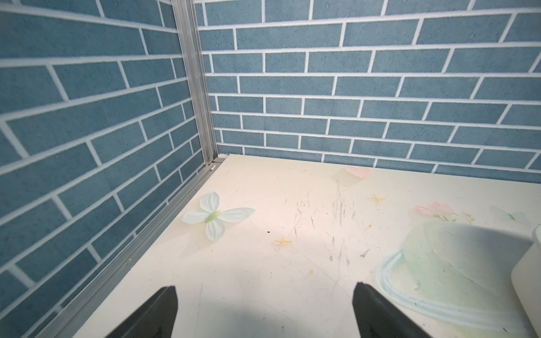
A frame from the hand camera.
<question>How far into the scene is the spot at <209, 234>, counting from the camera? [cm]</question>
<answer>Approximately 28.0 centimeters.</answer>
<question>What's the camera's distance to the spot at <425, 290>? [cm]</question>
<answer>20.9 centimeters, roughly.</answer>
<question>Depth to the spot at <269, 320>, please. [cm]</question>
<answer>19.0 centimeters, roughly.</answer>
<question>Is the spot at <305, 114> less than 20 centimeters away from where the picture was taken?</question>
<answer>no</answer>
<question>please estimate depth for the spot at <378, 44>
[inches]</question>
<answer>Maybe 13.2 inches.</answer>
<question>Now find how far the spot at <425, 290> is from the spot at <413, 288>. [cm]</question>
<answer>~1.2 centimeters</answer>
